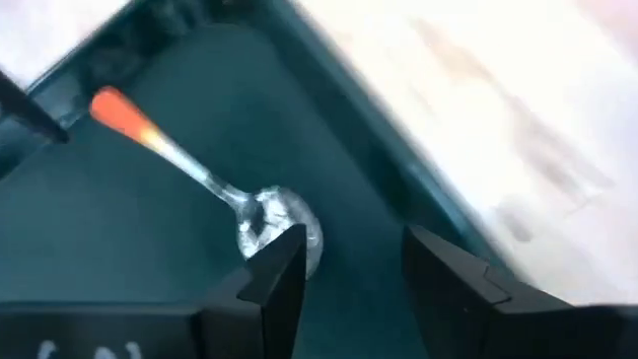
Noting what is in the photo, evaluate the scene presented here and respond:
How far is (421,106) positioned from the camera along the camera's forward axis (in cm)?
15.6

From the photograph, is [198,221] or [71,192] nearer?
[198,221]

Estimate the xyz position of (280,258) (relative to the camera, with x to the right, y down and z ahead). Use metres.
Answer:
(-0.009, 0.019, 0.078)

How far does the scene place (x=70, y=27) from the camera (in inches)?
9.51

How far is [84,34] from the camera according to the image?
9.24 inches

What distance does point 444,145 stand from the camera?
15.0cm

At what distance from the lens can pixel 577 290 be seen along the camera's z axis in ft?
0.41

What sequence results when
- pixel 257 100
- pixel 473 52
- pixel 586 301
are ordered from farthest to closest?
pixel 257 100
pixel 473 52
pixel 586 301

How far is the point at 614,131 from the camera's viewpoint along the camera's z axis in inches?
5.19

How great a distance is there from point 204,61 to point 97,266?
13.4 cm

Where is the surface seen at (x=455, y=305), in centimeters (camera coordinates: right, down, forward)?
(2.9, 2.7, 6.8)

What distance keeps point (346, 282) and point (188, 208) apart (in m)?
0.10

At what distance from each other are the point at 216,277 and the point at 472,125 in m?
0.14

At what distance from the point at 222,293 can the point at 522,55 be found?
161 mm

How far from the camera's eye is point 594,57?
5.49 inches

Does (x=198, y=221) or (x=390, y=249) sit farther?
(x=198, y=221)

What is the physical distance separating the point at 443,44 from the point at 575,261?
0.365 feet

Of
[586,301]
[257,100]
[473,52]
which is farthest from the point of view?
[257,100]

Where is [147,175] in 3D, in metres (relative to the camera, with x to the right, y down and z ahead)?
(-0.100, -0.002, 0.192)

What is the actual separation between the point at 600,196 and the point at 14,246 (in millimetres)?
318

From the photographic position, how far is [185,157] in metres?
0.18

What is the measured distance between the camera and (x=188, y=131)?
7.47 inches

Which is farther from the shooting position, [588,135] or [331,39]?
[331,39]
